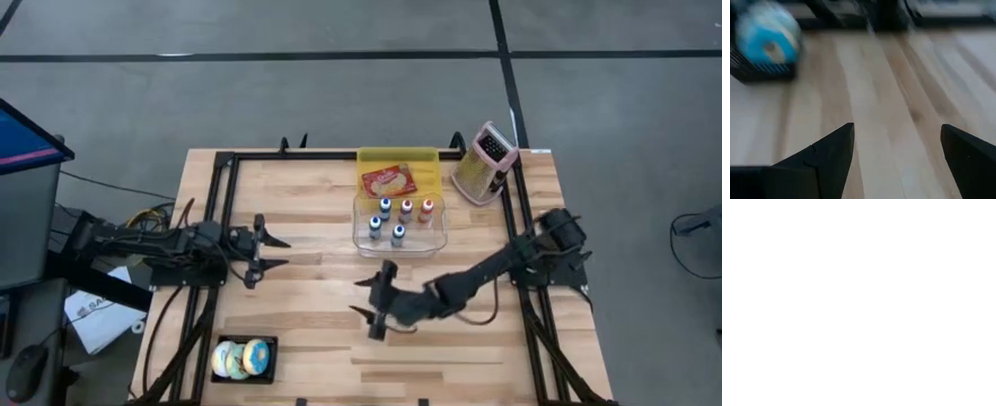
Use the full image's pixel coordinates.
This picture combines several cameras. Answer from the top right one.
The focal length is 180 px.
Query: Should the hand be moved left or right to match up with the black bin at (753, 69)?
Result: Left.
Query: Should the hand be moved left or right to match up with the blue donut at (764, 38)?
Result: Left.
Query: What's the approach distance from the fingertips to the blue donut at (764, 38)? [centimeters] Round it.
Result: 20 cm.
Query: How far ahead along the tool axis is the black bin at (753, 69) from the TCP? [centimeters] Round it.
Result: 16 cm.
